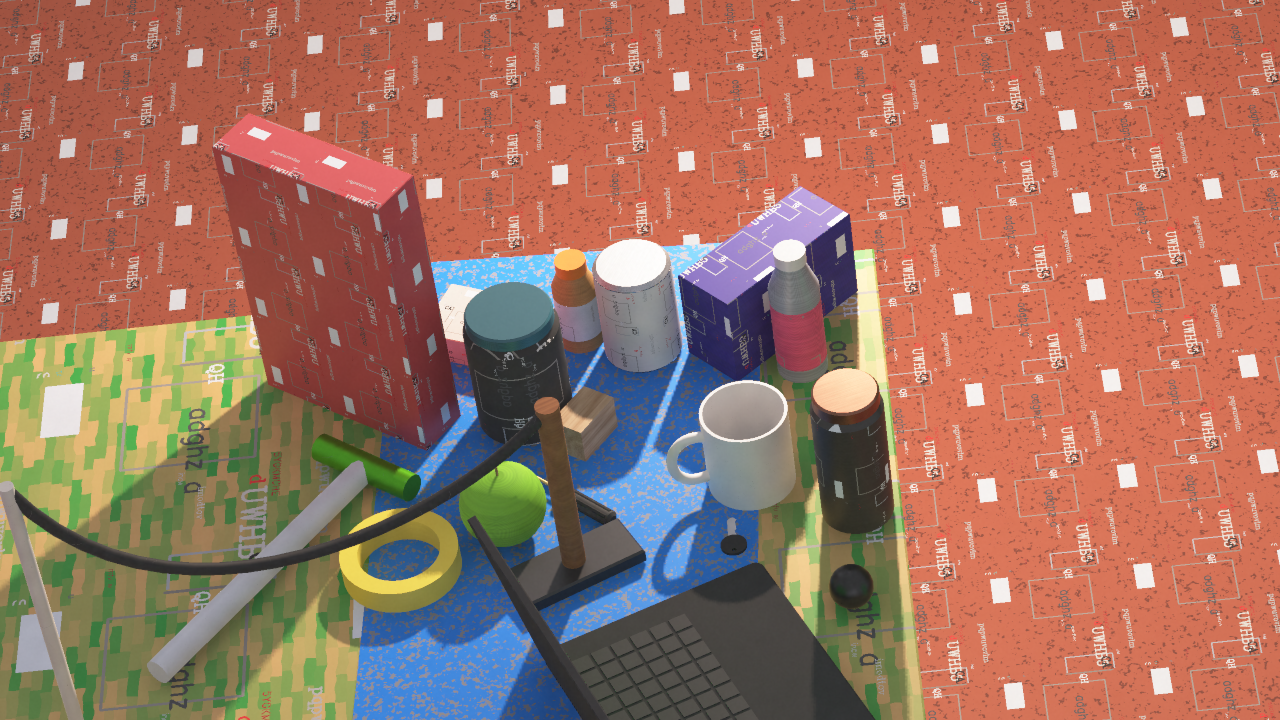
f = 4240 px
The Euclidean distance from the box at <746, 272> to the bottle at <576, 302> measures 0.6 feet.
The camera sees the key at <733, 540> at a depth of 12.5 feet.
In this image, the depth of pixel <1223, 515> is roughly 15.6 feet.
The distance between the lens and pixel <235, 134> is 12.6 feet.
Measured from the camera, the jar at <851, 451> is 12.2 feet away.
